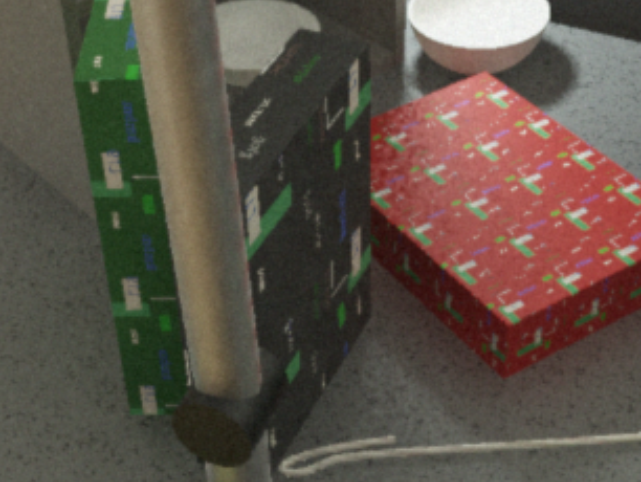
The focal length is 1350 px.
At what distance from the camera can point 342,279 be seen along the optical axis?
1.050 meters

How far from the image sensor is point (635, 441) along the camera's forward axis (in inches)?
40.62

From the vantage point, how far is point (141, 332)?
100.6cm

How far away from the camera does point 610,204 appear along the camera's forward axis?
3.796 feet

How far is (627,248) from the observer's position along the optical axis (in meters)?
1.113

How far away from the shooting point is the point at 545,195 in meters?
1.168

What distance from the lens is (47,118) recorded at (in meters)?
1.233
